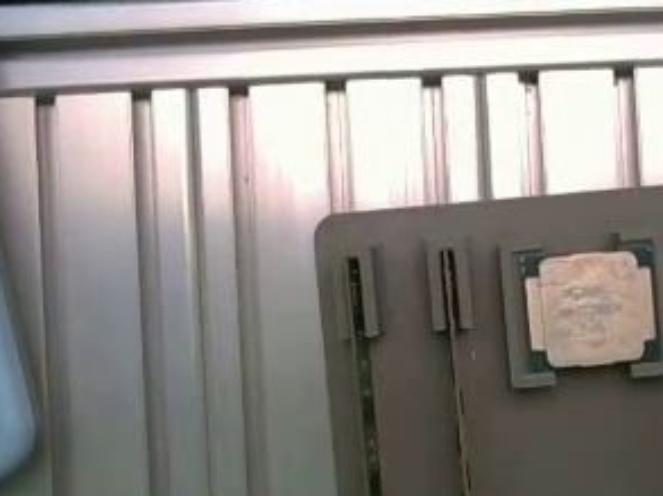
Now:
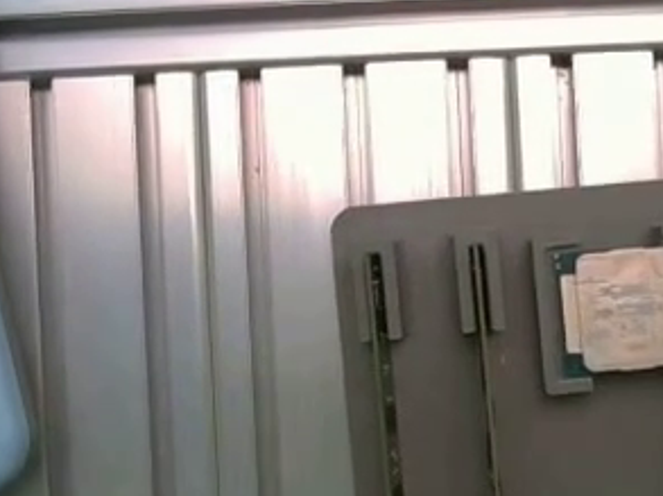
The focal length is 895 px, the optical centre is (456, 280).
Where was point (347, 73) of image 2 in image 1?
[329, 89]
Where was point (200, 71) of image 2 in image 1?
[192, 88]
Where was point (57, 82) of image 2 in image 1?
[60, 98]
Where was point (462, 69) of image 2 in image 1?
[436, 85]
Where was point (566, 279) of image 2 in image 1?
[531, 281]
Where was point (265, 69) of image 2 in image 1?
[253, 86]
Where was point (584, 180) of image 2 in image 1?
[550, 189]
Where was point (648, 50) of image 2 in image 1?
[608, 69]
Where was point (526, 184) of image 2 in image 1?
[495, 193]
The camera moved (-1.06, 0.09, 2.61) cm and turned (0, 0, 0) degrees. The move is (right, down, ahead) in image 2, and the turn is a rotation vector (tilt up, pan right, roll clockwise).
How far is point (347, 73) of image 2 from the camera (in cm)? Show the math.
Same point in image 1: (329, 89)
Lens distortion: small
Without the rotation = (329, 89) rotated by (0, 0, 0) degrees = (329, 89)
Shift in x = 329 - 347 = -18 px
Pixels from centre = 329 - 456 = -127 px
Depth = (focal length × move right - pixels from centre × move ahead) / shift = (895 × (-1.06) - (-127) × 2.61) / (-18) = (-948.7 - (-331.47)) / (-18) = -617.23 / (-18) = 34.3 cm
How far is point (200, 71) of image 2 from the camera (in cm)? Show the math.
Same point in image 1: (192, 88)
Lens distortion: small
Without the rotation = (192, 88) rotated by (0, 0, 0) degrees = (192, 88)
Shift in y = 88 - 71 = 17 px
Pixels from centre = 88 - 280 = -192 px
Depth = (focal length × move down - pixels from centre × move ahead) / shift = (895 × 0.09 - (-192) × 2.61) / 17 = (80.55 - (-501.12)) / 17 = 581.67 / 17 = 34.2 cm
